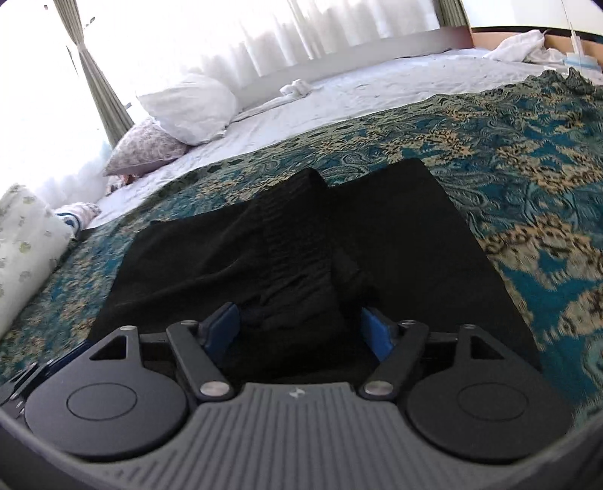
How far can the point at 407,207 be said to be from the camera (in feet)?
0.624

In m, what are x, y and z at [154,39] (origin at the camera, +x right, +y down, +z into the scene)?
(-0.912, -1.269, 1.272)

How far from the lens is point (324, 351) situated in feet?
0.420

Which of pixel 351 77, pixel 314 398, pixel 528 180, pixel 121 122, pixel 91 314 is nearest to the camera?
pixel 314 398

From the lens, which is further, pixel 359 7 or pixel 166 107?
pixel 359 7

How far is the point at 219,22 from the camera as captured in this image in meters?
1.241

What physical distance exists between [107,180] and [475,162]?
1.945 metres

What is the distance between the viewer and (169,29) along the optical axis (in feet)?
4.081

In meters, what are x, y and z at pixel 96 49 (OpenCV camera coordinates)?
(-1.392, -1.313, 1.208)

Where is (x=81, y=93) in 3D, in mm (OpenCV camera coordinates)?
(-1541, -1039, 1343)

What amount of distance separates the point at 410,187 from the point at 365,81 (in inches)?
37.20

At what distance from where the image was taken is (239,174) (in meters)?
0.496

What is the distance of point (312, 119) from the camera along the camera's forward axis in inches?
26.35

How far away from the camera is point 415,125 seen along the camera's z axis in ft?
1.312

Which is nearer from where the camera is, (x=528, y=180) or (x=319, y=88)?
(x=528, y=180)

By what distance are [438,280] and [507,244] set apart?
0.258 feet

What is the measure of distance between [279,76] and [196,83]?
0.537 metres

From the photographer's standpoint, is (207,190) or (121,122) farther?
(121,122)

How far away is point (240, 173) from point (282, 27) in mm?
1323

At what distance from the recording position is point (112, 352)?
0.232 ft

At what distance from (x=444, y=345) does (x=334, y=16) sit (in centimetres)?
174.2

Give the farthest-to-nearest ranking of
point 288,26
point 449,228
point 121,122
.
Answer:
point 121,122
point 288,26
point 449,228

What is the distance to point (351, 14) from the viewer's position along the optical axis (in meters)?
1.205
